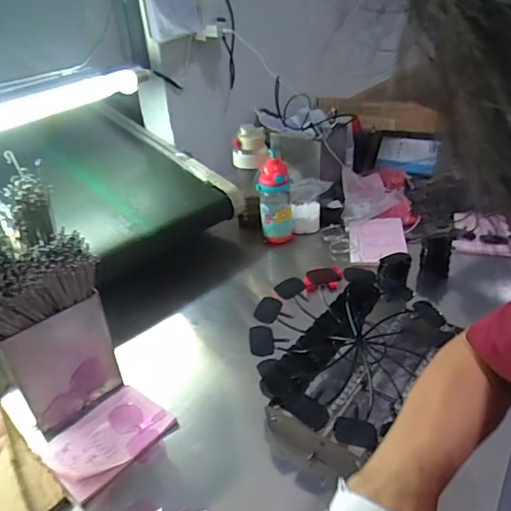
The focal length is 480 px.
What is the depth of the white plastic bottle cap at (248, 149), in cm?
114.4
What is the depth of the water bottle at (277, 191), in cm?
114.1
